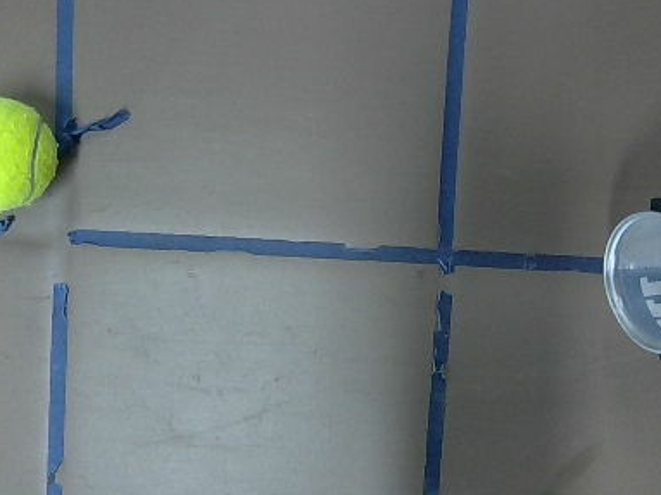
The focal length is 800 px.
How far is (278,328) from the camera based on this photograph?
1.657 feet

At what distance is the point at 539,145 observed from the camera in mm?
489

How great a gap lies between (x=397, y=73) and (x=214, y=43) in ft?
0.372

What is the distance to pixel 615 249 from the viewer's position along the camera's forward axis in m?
0.432

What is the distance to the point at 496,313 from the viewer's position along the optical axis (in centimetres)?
50.0

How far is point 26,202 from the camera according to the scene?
46.9 centimetres

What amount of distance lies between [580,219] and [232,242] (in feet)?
0.713

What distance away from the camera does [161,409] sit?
1.682 feet

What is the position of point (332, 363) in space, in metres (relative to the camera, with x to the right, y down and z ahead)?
(0.001, 0.073, 0.506)

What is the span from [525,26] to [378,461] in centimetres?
28.7

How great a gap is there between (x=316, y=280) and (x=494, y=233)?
11.5cm

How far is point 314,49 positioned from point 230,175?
93 mm

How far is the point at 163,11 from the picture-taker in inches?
19.21

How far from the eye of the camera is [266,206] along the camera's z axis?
49.8 centimetres

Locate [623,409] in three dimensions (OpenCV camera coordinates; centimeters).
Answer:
(18.6, 10.3, 50.3)

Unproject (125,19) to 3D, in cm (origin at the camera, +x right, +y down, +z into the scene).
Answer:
(-12.6, -13.9, 48.9)

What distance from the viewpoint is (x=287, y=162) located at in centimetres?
49.5

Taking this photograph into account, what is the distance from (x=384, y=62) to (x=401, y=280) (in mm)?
135
